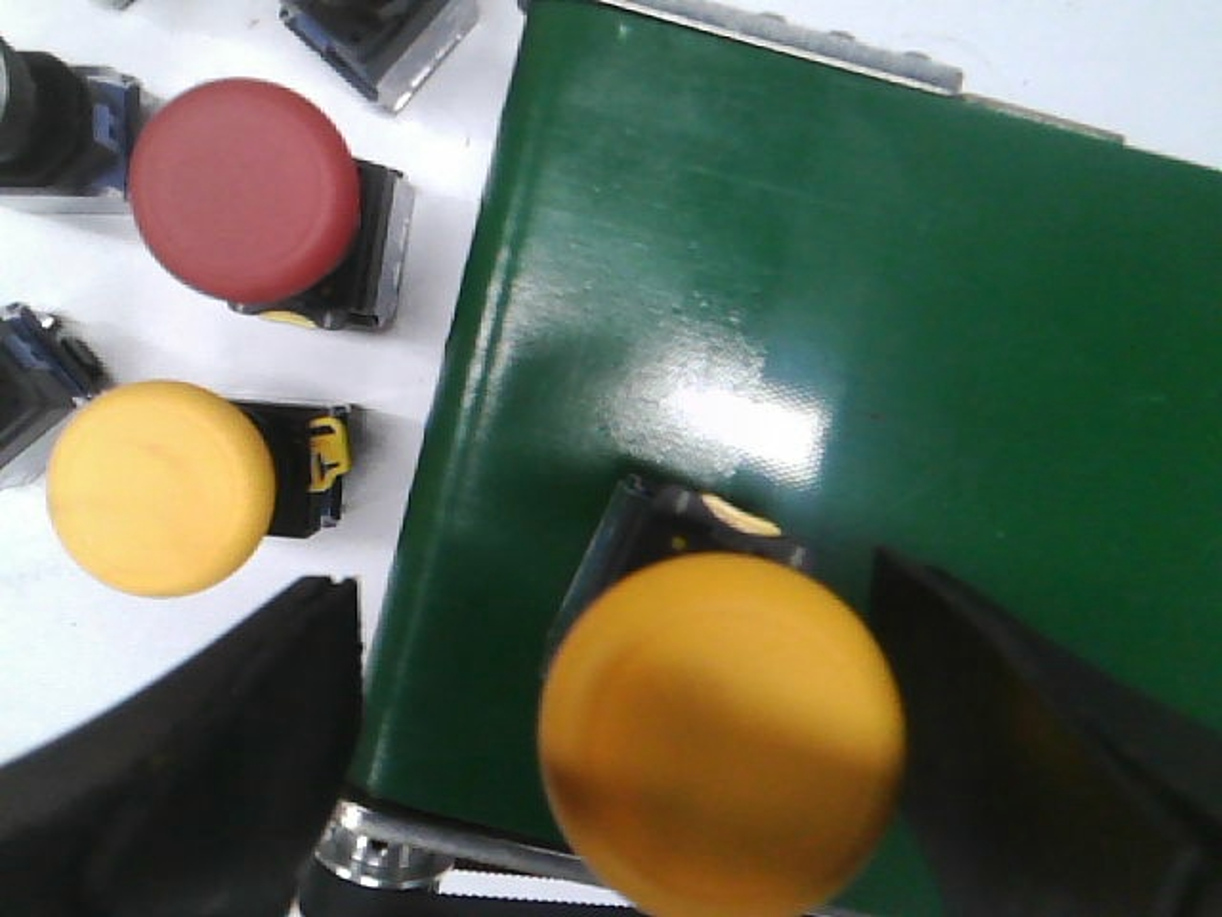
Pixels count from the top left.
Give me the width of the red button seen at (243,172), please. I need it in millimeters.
38 millimeters
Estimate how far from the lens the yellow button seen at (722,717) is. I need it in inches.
3.7 inches
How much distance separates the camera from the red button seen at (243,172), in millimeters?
162 millimeters
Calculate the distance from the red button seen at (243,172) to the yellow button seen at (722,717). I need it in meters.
0.123 meters
